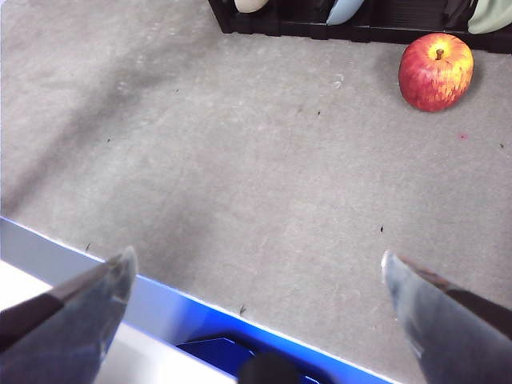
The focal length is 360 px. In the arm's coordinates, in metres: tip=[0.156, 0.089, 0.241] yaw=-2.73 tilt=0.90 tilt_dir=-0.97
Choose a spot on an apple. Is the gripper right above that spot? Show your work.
Apple: at (437, 71)
Where the gripper would land: (318, 339)
Error right in the picture ≈ 0.135 m
Error up in the picture ≈ 0.229 m
Picture right, in the arm's axes = (cos(yaw), sin(yaw)) = (cos(-2.73), sin(-2.73)) = (-0.916, -0.400)
Picture up, in the arm's axes = (-sin(yaw), cos(yaw)) = (0.400, -0.916)
Move = error right · picture right + error up · picture up = 0.135 · (-0.916, -0.400) + 0.229 · (0.400, -0.916) = (-0.032, -0.264) m
Target = tip + move = (0.156, 0.089) + (-0.032, -0.264) = (0.124, -0.175) m
Distance to move = √((-0.032)² + (-0.264)²) = 0.266 m
Lined up (within 0.02 m)? 0.266 ≥ 0.02, so no
